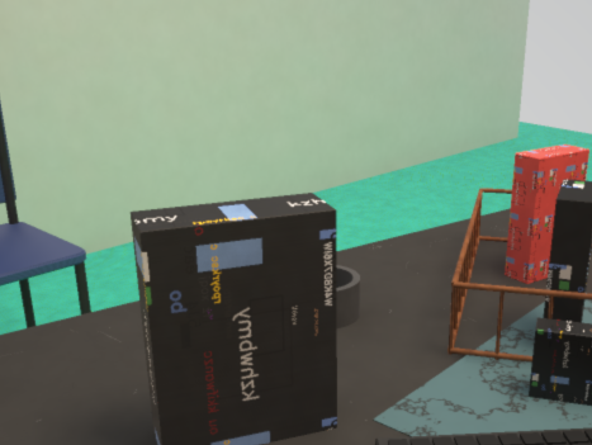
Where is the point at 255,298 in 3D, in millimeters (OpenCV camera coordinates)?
(-33, 62, 605)

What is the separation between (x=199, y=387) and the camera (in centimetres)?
61.0

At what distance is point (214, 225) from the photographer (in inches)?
22.70

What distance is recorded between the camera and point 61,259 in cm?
197.2

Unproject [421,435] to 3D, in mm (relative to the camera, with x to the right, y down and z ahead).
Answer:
(111, 189, 650)

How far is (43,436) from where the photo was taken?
0.67 m

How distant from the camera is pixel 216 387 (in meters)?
0.61

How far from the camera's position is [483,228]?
1.22m

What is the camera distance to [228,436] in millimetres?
632

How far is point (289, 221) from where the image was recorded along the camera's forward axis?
0.60m

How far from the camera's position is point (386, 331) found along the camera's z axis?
0.86m

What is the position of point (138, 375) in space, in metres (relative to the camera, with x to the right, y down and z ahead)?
(-0.163, 0.159, 0.772)
